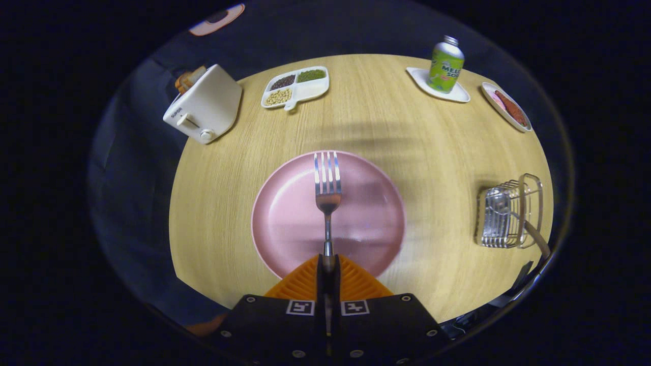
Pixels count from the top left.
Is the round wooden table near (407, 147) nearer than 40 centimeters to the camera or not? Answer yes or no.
Yes
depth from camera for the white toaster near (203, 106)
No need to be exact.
About 22 centimeters
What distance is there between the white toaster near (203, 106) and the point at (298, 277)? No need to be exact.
About 37 centimeters
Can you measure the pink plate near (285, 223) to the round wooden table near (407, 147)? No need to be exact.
About 23 centimeters
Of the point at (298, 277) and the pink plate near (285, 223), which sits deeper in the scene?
The pink plate near (285, 223)
